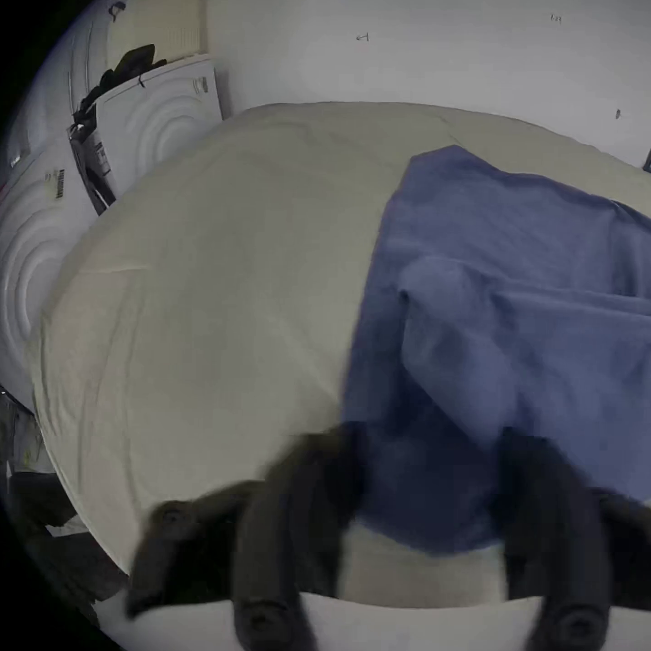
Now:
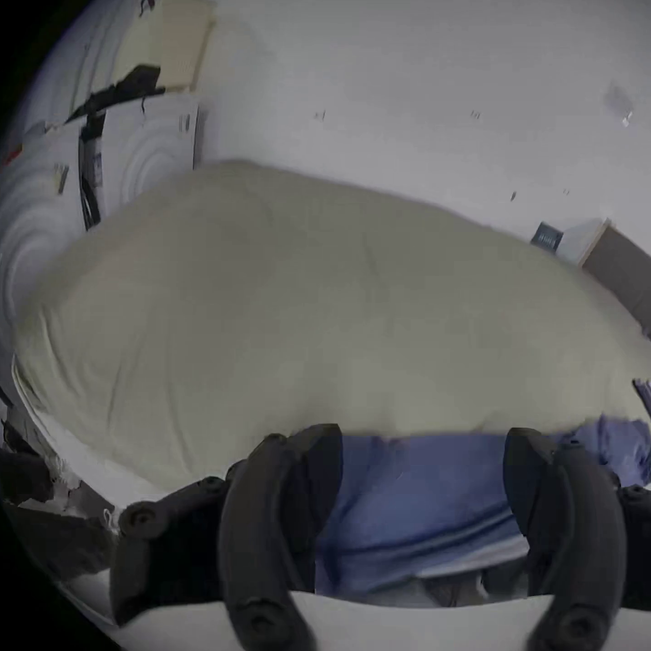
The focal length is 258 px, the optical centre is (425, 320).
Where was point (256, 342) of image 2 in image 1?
[256, 343]
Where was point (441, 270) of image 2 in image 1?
[581, 190]
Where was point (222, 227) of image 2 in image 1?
[239, 162]
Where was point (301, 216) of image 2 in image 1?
[355, 131]
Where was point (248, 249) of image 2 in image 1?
[269, 176]
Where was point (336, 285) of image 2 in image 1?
[428, 204]
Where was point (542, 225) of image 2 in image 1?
out of view
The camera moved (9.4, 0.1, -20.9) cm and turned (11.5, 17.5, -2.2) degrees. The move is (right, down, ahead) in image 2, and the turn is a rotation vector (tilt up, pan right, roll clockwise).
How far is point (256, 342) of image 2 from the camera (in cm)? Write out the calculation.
Match in image 1: (256, 343)
Lens distortion: too large to triangulate
Depth ≈ 29.7 cm
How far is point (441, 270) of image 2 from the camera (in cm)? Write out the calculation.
Match in image 1: (581, 190)
Lens distortion: too large to triangulate
Depth ≈ 61.4 cm
